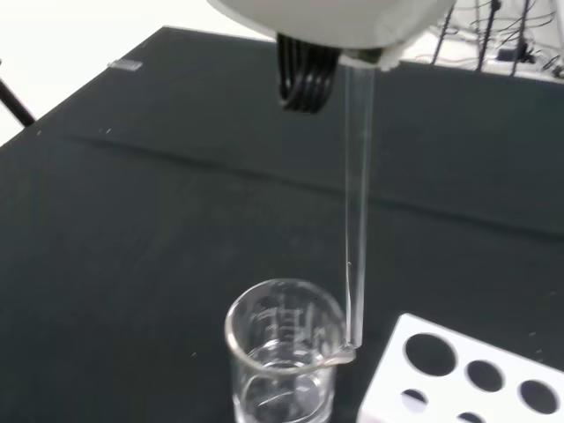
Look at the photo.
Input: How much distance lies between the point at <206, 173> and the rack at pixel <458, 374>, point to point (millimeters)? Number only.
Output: 366
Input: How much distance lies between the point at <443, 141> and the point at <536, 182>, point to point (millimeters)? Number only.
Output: 113
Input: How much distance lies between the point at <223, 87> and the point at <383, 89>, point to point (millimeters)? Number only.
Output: 220
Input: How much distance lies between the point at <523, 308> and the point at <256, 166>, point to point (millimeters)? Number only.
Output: 302
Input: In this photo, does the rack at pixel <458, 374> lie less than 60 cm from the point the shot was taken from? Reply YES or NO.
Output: YES
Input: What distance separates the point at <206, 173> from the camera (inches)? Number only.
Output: 23.2
